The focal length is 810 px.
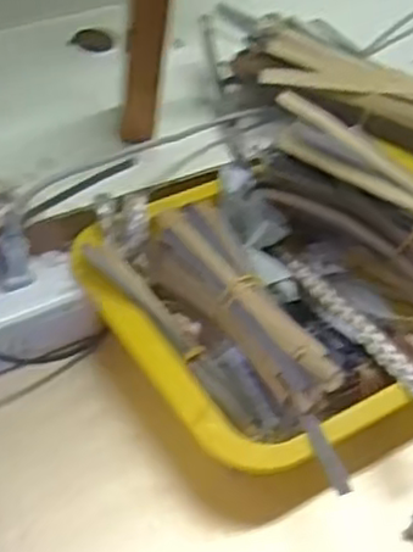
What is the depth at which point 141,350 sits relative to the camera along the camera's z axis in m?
0.446

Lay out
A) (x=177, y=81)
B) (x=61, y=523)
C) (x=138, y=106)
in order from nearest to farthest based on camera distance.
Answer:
1. (x=61, y=523)
2. (x=138, y=106)
3. (x=177, y=81)

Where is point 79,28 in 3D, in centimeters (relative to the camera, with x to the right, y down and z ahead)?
(-9.9, -18.9, 66.2)

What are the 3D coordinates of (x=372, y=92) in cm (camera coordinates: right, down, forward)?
(11.0, -12.1, 58.1)

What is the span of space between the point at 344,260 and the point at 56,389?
208 millimetres

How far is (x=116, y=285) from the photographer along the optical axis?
0.468 metres

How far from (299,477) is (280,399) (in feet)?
0.173

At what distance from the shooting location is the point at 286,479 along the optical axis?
0.451 metres

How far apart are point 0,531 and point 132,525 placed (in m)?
0.069

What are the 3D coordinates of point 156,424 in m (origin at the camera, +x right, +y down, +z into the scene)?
(-0.029, 0.085, 0.461)

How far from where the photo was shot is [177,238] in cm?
48.7

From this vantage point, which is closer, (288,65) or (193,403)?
(193,403)

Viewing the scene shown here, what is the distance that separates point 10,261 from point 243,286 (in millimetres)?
133

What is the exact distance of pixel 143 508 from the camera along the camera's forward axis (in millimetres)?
424

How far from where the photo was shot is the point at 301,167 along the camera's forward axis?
52.4 centimetres

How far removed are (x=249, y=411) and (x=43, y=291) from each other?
13.7 cm

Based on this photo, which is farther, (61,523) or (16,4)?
(16,4)

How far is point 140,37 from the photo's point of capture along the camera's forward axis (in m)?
0.519

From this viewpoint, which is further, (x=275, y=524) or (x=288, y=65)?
(x=288, y=65)

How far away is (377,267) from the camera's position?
0.543 m

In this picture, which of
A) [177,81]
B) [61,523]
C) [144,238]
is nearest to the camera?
[61,523]

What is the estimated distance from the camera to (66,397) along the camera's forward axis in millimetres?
467

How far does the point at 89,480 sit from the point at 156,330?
0.298ft
